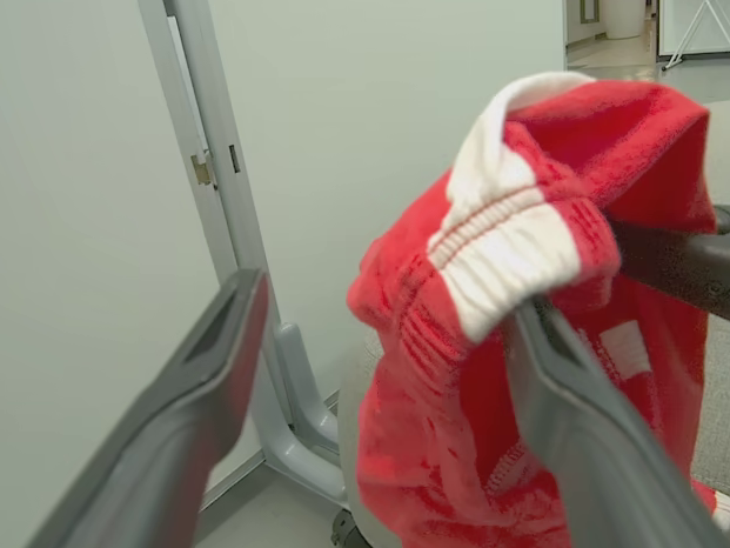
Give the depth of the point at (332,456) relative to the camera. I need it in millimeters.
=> Roughly 808 millimeters.
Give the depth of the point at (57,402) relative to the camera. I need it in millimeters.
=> Roughly 595 millimeters.
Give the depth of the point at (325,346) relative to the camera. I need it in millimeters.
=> Roughly 885 millimeters.
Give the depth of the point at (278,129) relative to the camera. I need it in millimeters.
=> Roughly 751 millimeters.
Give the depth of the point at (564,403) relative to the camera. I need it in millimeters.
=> Roughly 78 millimeters.
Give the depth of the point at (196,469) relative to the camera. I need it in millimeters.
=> Roughly 75 millimeters.
